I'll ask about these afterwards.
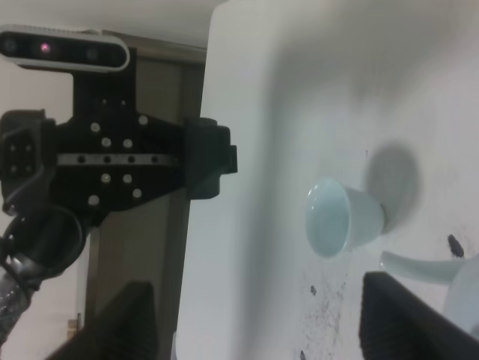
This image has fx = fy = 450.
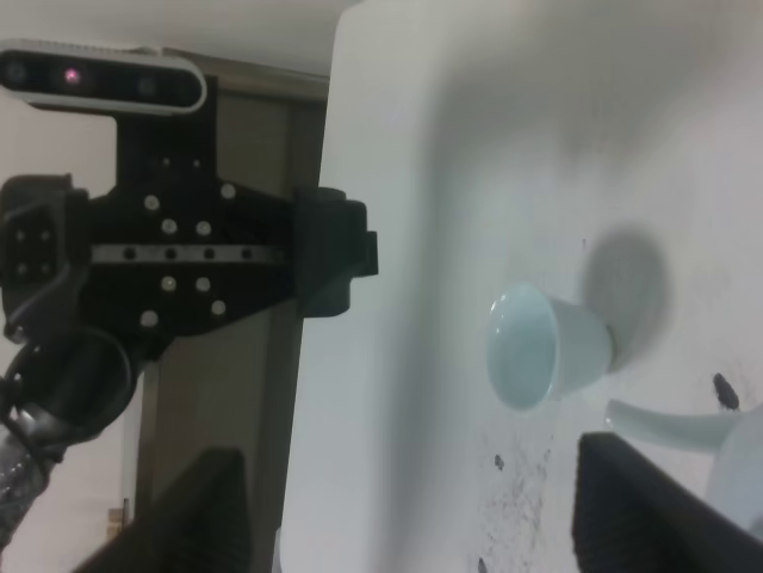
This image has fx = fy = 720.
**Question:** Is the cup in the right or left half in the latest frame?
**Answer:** right

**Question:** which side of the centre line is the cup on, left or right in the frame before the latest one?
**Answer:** right

